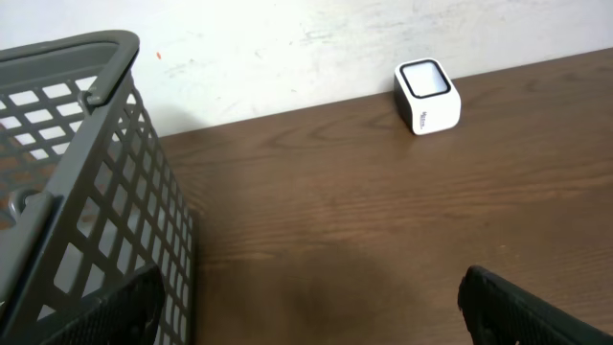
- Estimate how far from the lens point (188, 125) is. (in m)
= 0.671
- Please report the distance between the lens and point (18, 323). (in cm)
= 12.8
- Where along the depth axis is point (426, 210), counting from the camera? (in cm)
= 44.3
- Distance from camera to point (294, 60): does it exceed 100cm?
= no
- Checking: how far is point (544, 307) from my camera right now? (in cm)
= 6.7
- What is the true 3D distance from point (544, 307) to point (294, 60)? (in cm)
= 60.2
